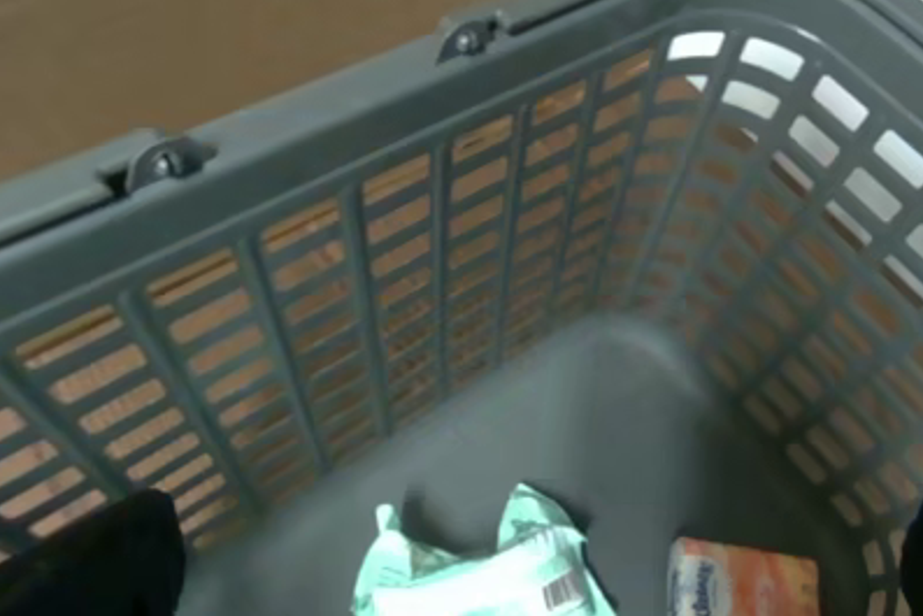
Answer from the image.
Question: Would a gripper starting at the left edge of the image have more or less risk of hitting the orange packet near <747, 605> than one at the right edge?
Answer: less

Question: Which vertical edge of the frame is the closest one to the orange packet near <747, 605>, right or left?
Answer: right

